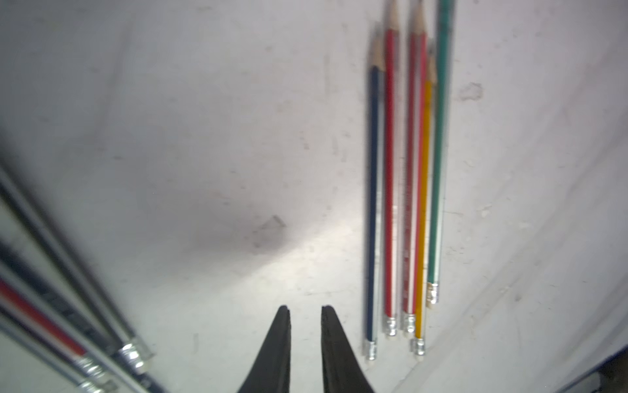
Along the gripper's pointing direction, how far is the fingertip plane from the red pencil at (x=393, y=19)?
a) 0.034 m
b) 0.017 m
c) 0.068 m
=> c
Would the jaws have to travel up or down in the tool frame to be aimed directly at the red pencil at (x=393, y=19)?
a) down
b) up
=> b
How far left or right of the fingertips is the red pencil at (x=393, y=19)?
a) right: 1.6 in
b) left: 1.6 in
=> a
